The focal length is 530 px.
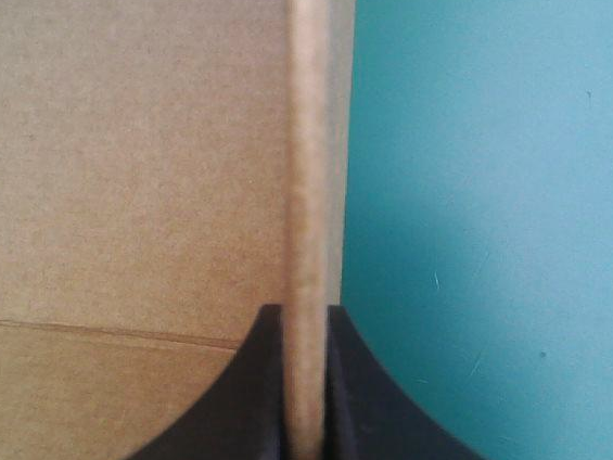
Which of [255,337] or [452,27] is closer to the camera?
[255,337]

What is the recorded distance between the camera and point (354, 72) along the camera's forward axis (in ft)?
1.364

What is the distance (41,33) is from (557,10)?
0.347 m

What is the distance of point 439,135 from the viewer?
15.09 inches

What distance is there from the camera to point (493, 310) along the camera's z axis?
34.8 cm

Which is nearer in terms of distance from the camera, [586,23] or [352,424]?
[352,424]

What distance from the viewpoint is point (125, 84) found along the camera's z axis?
167 millimetres

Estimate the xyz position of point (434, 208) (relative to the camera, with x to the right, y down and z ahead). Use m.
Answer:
(0.089, -0.015, 0.373)

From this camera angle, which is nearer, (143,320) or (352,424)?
(352,424)

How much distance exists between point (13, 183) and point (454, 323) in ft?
0.892

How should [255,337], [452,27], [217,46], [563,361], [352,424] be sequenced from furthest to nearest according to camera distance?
1. [452,27]
2. [563,361]
3. [217,46]
4. [255,337]
5. [352,424]

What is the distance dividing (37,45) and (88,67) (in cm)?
1.8

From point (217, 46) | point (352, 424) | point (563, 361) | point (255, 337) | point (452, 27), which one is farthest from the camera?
point (452, 27)

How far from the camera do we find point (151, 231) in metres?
0.176

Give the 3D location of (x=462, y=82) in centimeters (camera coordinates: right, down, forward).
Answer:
(11.3, -10.6, 38.6)

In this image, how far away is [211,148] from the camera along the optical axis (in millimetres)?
168

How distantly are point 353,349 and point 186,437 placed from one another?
0.120ft

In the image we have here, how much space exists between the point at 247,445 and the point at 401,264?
1.022 feet

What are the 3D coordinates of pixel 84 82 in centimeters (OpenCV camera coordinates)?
(-7.1, -4.7, 16.8)

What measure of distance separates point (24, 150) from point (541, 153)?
31.0 centimetres

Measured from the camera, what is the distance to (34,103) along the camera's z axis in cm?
17.1

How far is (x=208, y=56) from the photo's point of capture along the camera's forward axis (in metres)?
0.163

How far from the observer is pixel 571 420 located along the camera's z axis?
32.2cm
